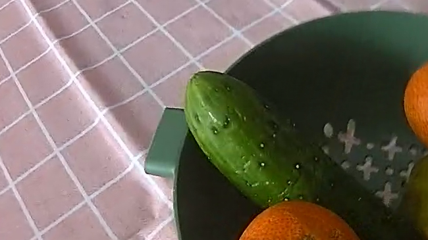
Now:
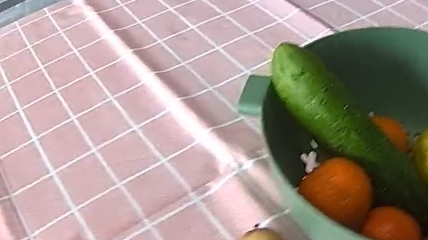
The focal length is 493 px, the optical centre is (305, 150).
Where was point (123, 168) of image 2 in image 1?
[43, 211]
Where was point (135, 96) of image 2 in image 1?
[58, 105]
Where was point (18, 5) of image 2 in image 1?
out of view
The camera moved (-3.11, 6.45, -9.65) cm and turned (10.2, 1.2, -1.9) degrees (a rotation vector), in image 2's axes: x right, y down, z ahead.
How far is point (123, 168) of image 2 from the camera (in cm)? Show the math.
Same point in image 1: (43, 211)
Lens distortion: too large to triangulate
Depth ≈ 35.0 cm
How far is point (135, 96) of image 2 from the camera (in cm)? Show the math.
Same point in image 1: (58, 105)
Lens distortion: too large to triangulate
Depth ≈ 40.4 cm
